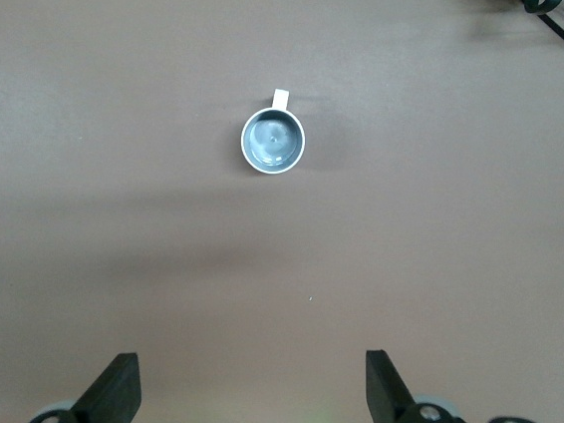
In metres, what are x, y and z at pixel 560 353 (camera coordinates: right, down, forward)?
(0.485, 0.247, 0.664)

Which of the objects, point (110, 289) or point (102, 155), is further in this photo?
point (110, 289)

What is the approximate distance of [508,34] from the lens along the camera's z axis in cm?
55.8

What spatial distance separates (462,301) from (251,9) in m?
0.57

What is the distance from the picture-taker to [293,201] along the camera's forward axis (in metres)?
0.61

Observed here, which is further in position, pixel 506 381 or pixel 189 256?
pixel 506 381

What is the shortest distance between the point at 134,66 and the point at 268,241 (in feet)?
1.09

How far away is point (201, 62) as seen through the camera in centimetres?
56.6

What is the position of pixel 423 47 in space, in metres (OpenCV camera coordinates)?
(0.205, -0.238, 0.562)

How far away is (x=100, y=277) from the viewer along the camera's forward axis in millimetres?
635

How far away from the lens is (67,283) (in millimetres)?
637

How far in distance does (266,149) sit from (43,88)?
1.139 feet

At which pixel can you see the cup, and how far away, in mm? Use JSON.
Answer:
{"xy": [273, 142], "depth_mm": 579}

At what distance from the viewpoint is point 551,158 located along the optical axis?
23.41 inches

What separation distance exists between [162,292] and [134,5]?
44.0cm

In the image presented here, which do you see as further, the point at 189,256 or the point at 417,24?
the point at 189,256

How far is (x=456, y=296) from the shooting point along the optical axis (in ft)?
2.11

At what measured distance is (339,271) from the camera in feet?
2.08
